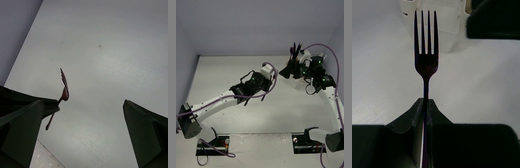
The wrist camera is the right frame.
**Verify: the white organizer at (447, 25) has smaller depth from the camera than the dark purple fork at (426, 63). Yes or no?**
no

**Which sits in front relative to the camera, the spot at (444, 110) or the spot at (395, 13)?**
the spot at (444, 110)

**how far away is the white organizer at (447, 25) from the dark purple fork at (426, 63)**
39.6 cm

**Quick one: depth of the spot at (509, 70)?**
47.4 cm

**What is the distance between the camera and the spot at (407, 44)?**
43.7 cm

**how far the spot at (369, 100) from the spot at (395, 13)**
31.0 cm

